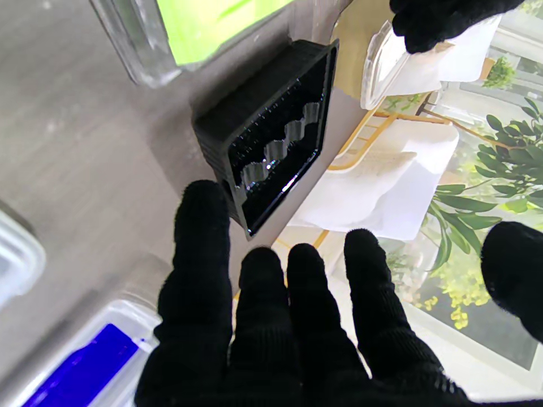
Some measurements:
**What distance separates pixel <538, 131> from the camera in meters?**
Roughly 0.515 m

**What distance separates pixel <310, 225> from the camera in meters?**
Roughly 0.539 m

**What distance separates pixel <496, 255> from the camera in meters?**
Roughly 0.070 m

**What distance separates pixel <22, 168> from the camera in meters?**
Roughly 0.145 m

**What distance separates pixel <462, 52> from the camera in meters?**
Roughly 0.643 m

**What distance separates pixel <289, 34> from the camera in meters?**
Roughly 0.263 m

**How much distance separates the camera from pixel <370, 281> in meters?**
Roughly 0.121 m

